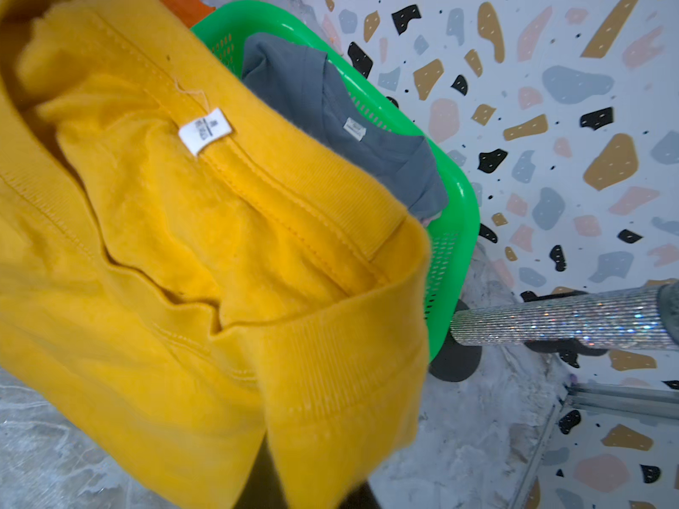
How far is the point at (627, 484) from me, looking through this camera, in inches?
17.2 inches
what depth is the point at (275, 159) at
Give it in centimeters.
10.3 centimeters
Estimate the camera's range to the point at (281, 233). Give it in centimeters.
10.2 centimeters
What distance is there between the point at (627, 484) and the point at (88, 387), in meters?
0.644 meters
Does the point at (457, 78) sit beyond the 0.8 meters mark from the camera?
no
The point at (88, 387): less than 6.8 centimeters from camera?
no
